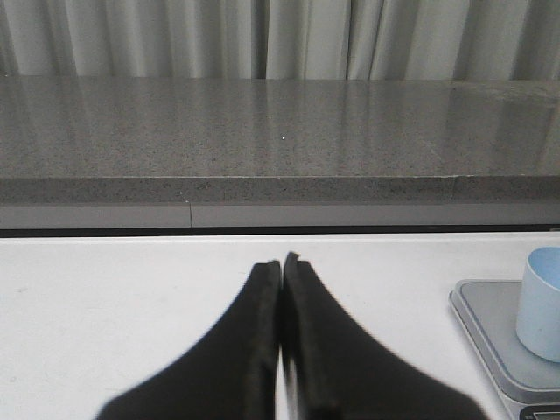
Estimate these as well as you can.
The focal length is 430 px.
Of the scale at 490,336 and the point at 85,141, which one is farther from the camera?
The point at 85,141.
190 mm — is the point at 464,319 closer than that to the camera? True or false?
False.
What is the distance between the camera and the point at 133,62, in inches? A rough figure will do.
44 in.
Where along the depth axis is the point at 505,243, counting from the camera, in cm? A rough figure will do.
62 cm.
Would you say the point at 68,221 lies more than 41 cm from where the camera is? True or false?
True.
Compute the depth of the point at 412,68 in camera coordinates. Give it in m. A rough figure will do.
1.21 m.
